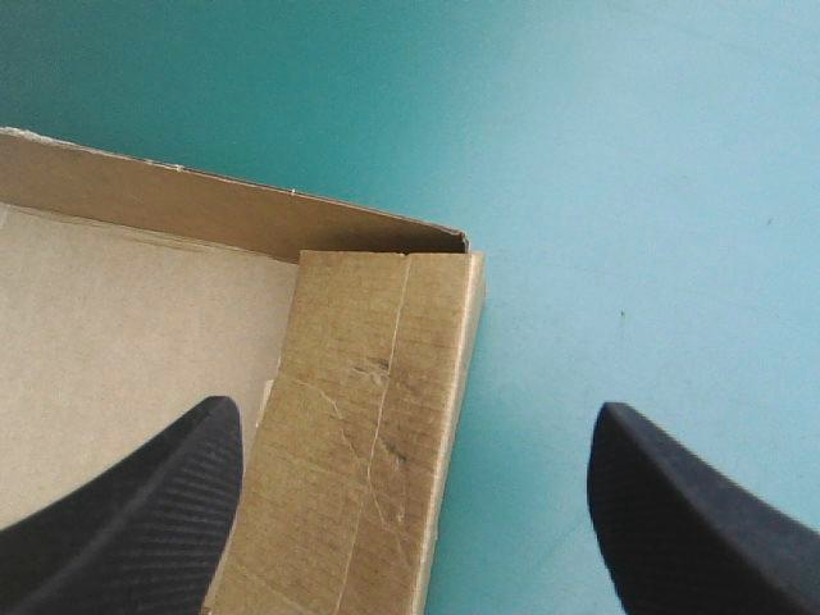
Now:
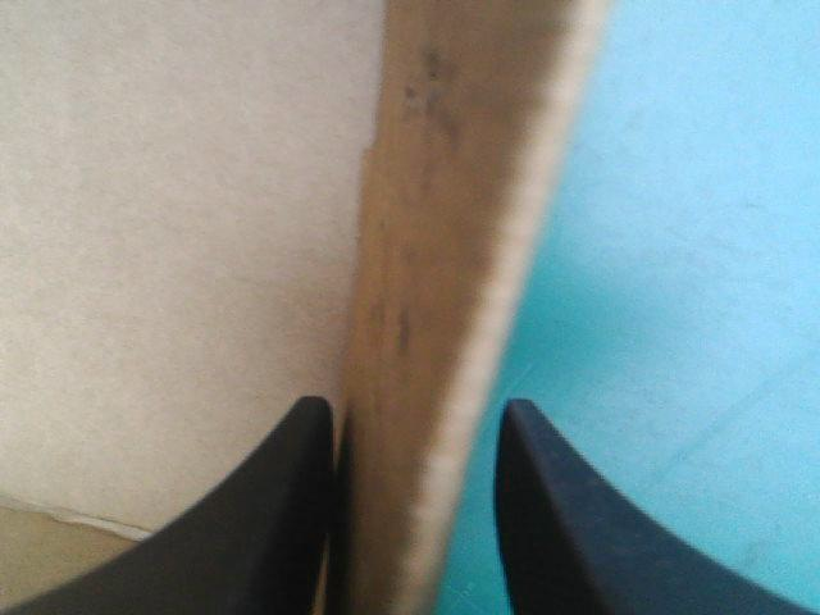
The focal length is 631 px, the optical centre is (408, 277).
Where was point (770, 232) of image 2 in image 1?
[572, 432]
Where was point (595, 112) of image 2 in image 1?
[489, 376]
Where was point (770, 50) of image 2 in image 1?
[560, 352]
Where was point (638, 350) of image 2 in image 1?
[518, 493]
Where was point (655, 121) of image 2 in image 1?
[515, 380]
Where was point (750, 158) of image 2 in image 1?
[558, 398]
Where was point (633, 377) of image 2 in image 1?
[517, 508]
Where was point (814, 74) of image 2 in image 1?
[579, 362]
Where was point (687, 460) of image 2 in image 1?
[548, 556]
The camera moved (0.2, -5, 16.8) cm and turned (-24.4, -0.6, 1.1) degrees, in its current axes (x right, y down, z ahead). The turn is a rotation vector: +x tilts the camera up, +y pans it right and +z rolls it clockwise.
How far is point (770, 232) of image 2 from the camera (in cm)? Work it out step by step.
Match in image 1: (572, 432)
Lens distortion: small
Corrected for the turn = (572, 432) rotated by (24.4, 0.6, -1.1) degrees = (578, 156)
Disparity in x = 578 - 770 = -192 px
Pixels from centre = 578 - 408 = 170 px
Depth = (focal length * move right - pixels from centre * move ahead) / disparity = (631 * 0.2 - 170 * 16.8) / (-192) = (126.2 - 2856) / (-192) = -2729.8 / (-192) = 14.2 cm
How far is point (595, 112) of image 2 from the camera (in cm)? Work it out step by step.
Match in image 1: (489, 376)
Lens distortion: small
Corrected for the turn = (489, 376) rotated by (24.4, 0.6, -1.1) degrees = (497, 100)
Disparity in x = 497 - 595 = -98 px
Pixels from centre = 497 - 408 = 89 px
Depth = (focal length * move right - pixels from centre * move ahead) / disparity = (631 * 0.2 - 89 * 16.8) / (-98) = (126.2 - 1495.2) / (-98) = -1369 / (-98) = 14.0 cm
